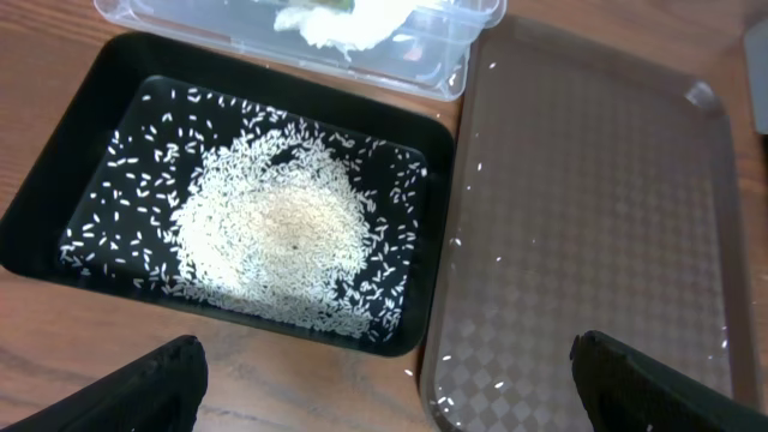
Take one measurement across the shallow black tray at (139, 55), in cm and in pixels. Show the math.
True size ≈ 28.4 cm
Opposite edges: (47, 146), (441, 234)
Size in the image = √((441 - 47)² + (234 - 146)²) = 404 px
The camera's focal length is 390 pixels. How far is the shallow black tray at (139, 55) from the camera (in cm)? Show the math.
Depth = focal length × true size / size in the image = 390 × 28.4 / 404 = 27.4 cm
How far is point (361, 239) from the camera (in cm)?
31.4
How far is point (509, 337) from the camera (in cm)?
31.5
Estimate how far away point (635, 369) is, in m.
0.070
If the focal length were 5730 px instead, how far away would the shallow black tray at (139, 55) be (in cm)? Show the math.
Depth = focal length × true size / size in the image = 5730 × 28.4 / 404 = 402.8 cm
